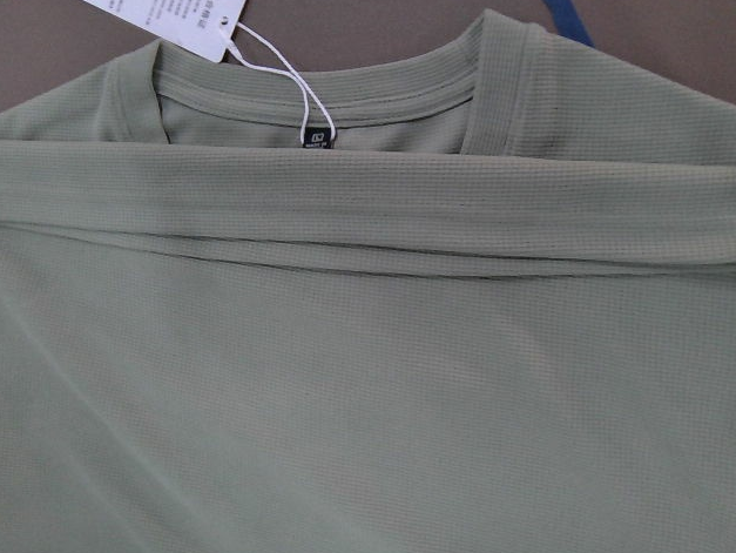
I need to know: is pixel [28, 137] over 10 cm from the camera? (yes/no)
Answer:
yes
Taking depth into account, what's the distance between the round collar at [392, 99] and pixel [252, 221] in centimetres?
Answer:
approx. 9.0 cm
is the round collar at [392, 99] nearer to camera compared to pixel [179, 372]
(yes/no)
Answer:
yes
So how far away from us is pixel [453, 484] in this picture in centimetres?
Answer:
approx. 26.4 cm
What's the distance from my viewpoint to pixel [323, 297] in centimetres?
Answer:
approx. 27.3 cm
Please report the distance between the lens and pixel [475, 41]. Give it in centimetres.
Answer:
approx. 24.2 cm
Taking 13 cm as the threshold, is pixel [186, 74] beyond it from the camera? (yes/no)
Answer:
yes
